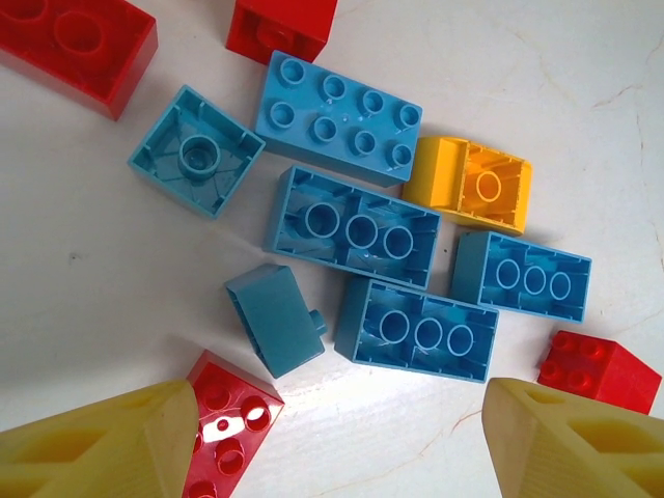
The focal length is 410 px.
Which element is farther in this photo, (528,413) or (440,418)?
(440,418)

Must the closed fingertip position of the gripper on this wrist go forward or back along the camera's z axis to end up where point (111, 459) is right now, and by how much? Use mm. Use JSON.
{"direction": "back", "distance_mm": 32}

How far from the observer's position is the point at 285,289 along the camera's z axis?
132 millimetres

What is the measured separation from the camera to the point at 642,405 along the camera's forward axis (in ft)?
0.640

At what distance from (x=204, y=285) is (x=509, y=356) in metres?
0.153

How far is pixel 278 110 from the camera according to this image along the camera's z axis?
14.3cm

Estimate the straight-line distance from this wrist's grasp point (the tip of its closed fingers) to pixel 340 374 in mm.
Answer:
82

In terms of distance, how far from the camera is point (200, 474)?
0.135m

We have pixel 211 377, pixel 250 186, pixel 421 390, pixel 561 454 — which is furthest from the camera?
pixel 421 390

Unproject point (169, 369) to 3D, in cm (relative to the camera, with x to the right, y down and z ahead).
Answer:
(-6.0, 4.5, 14.9)

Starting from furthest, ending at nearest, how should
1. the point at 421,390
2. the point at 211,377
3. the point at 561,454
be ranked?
1. the point at 421,390
2. the point at 211,377
3. the point at 561,454

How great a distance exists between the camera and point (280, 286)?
0.432ft

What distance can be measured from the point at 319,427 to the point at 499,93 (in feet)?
0.591

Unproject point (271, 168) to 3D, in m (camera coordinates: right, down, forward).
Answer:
(-0.024, -0.032, 0.162)

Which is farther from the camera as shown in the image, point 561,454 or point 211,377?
point 211,377

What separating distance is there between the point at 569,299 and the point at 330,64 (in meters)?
0.156

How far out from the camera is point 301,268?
16.6 centimetres

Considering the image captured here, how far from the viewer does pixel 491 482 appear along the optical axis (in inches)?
7.95

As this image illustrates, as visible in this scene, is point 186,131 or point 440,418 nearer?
point 186,131

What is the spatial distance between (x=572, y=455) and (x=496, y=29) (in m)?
0.206

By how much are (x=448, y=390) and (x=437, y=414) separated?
0.012 m

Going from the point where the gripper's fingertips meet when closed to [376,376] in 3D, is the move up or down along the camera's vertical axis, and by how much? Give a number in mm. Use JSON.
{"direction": "down", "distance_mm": 21}

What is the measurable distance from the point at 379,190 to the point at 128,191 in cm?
9.9

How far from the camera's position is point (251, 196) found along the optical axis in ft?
0.523

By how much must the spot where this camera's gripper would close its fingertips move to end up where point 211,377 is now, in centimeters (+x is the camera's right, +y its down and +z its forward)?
(-4.2, 0.8, 4.3)

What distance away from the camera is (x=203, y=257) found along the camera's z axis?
6.03 inches

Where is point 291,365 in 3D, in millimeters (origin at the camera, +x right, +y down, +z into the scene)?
(-14, 38, 133)
